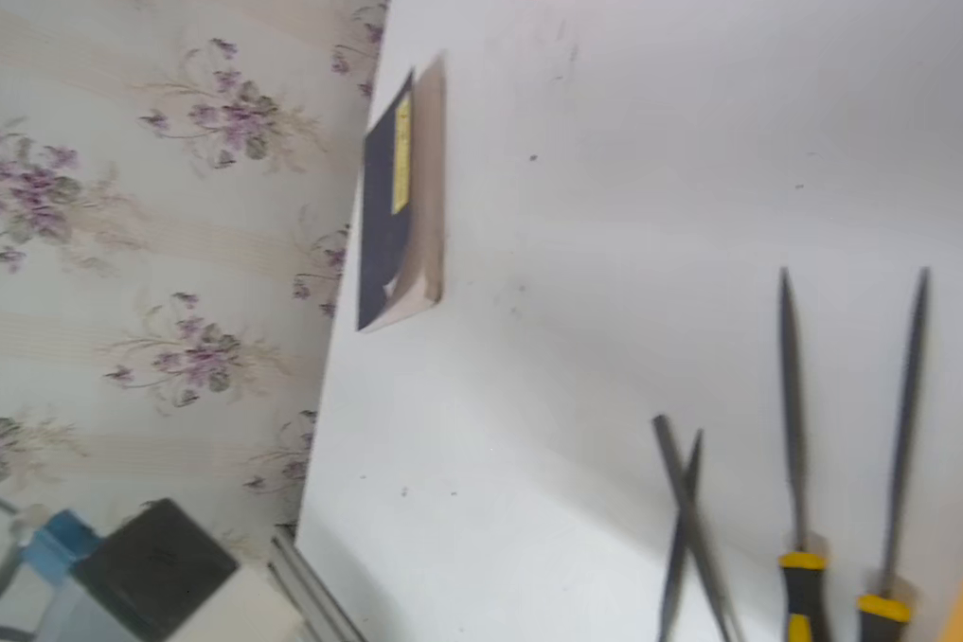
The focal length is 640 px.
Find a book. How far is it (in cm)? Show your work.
Location: (401, 179)
Endpoints: (398, 320), (409, 76)
Size in the image = sqrt((409 - 398)^2 + (320 - 76)^2) = 244 px
Real size: about 19.2 cm
Depth = focal length * real size / size in the image = 640 * 19.2 / 244 = 50.4 cm
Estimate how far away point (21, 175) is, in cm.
55.8
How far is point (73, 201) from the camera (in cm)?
58.3
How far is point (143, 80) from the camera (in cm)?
59.0
